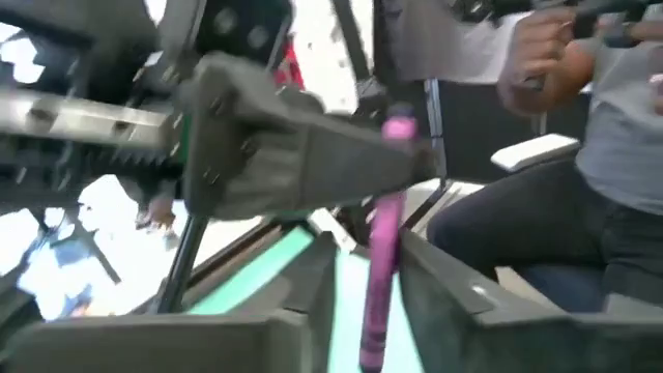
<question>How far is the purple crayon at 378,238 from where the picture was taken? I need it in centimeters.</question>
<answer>10.6</answer>
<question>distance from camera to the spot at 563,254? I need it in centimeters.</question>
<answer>54.5</answer>
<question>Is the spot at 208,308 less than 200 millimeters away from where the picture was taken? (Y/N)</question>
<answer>N</answer>
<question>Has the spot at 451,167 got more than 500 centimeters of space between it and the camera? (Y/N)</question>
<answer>N</answer>
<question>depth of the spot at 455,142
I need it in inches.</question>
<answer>70.0</answer>
